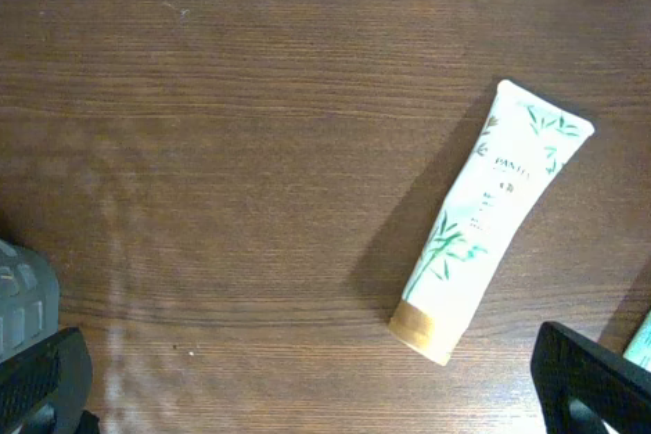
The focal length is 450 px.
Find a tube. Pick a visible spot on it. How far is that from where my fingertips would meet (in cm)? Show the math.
Where the fingertips would meet: at (310, 350), depth ≈ 9.5 cm
Tube: at (532, 135), depth ≈ 33.4 cm
Forward = object depth − fingertip depth = 33.4 − 9.5 = 23.9 cm
Right of the fingertips ≈ 16.4 cm
Down from the fingertips ≈ -7.6 cm
Straight-line distance = √(forward² + right² + down²) = √(23.9² + 16.4² + (-7.6)²) = 30.0 cm
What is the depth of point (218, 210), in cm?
35.4
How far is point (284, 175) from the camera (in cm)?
35.5
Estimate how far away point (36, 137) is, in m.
0.355
